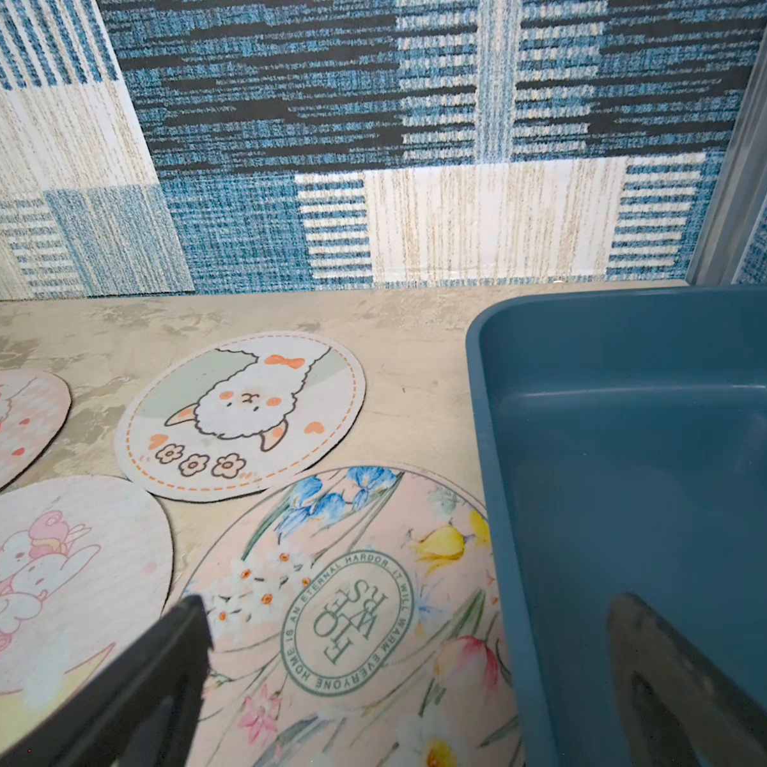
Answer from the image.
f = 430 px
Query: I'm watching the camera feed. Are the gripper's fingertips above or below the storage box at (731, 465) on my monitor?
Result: below
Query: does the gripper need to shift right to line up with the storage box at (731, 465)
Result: yes
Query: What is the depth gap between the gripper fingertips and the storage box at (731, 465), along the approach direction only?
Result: 147 millimeters
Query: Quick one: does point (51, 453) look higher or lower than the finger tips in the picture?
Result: higher
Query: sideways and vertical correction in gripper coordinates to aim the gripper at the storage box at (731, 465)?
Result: 190 millimeters right; 69 millimeters down
